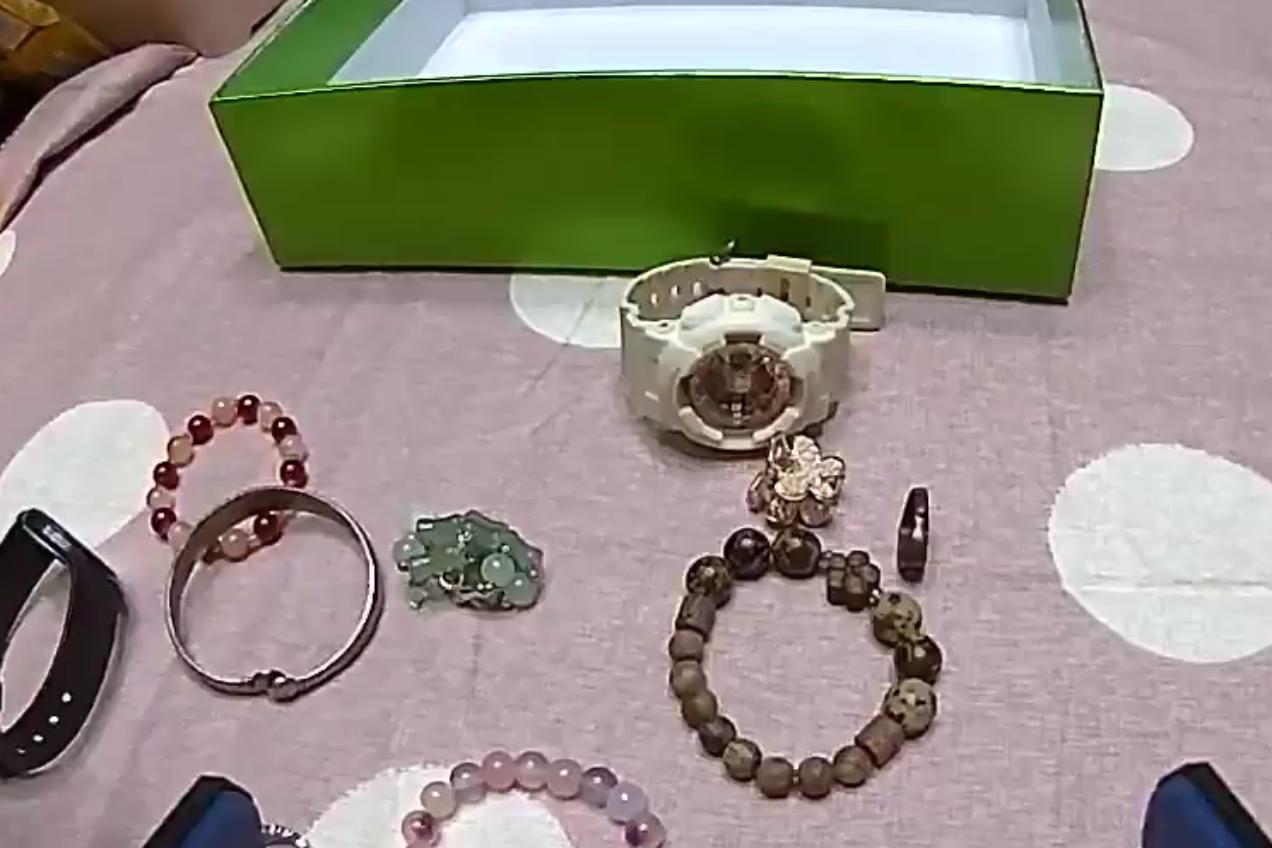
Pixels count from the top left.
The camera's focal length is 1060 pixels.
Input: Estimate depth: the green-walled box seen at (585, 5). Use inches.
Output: Roughly 18.2in from the viewpoint.
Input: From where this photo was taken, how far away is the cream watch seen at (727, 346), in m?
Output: 0.257m, roughly.
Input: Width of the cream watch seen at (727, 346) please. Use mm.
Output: 58mm, roughly.
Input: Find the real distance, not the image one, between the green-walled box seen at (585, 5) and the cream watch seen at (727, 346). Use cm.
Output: About 28.8cm.
